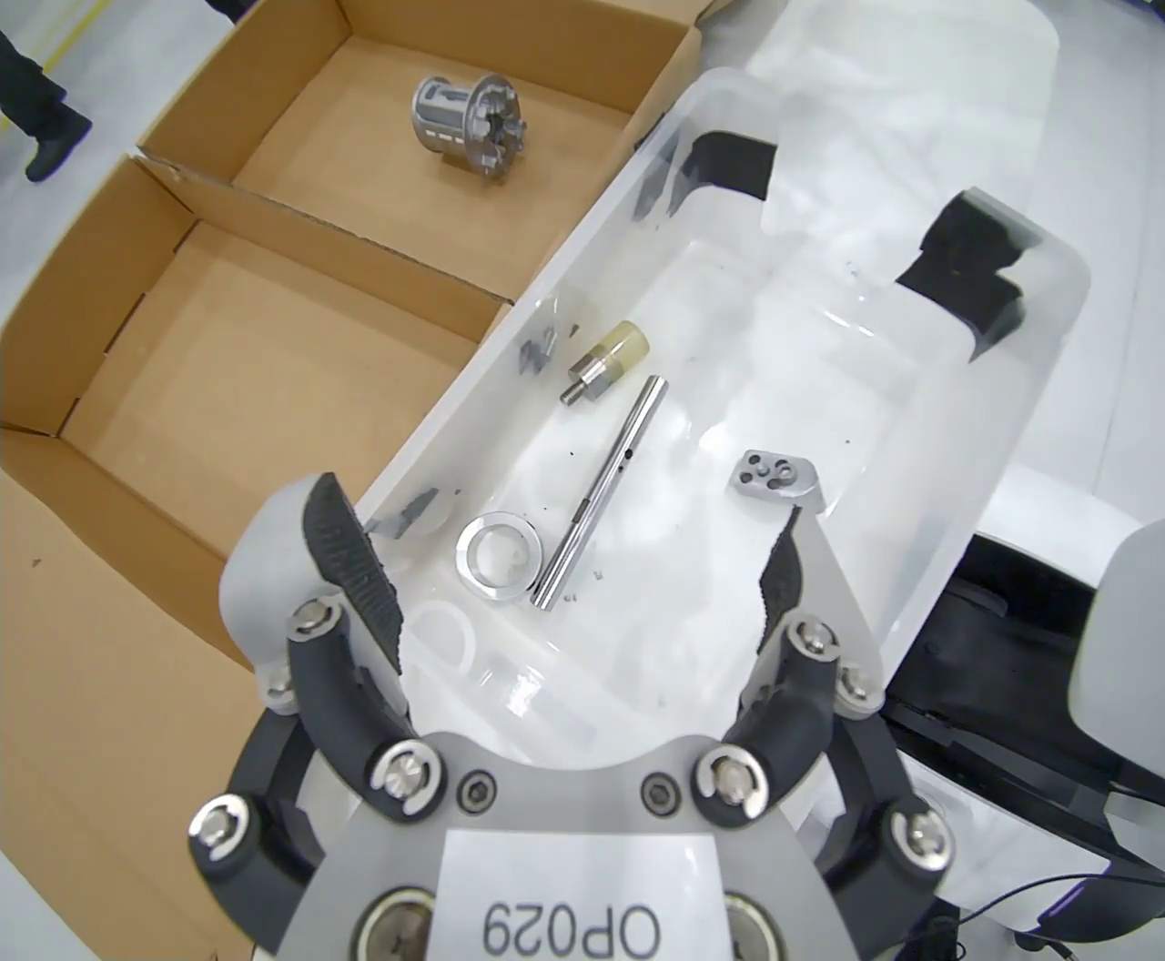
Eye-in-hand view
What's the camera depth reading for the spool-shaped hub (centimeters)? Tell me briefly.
Approximately 26.5 centimetres.
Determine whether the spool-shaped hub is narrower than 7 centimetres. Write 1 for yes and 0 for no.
1
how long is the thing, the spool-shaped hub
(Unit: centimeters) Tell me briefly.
Roughly 7.7 centimetres.
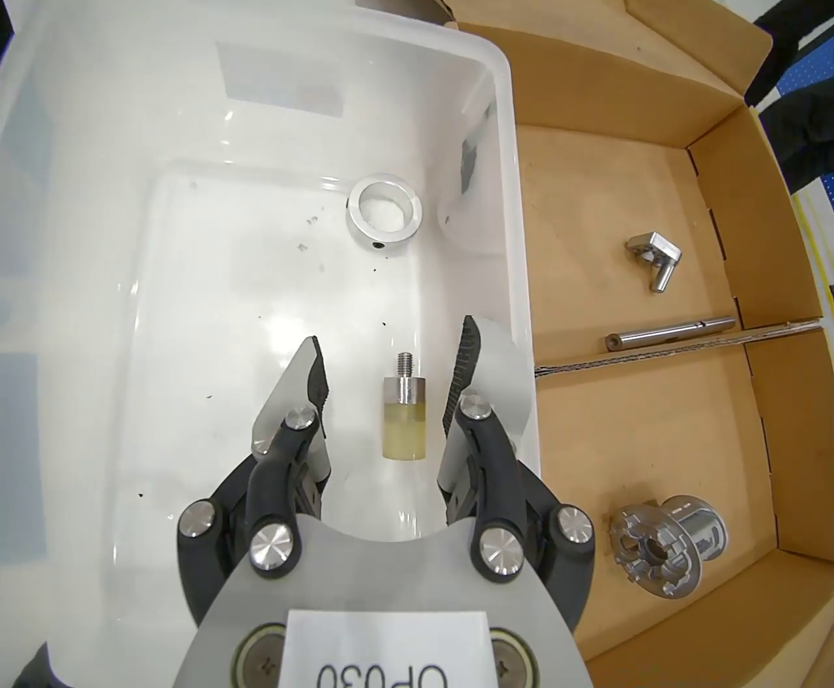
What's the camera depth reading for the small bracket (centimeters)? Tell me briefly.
Approximately 25.2 centimetres.
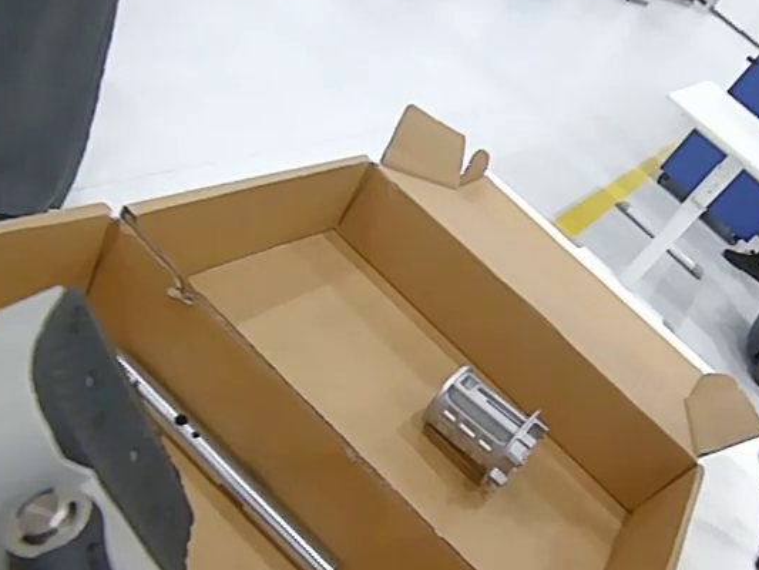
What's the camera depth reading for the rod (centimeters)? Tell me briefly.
Approximately 31.9 centimetres.
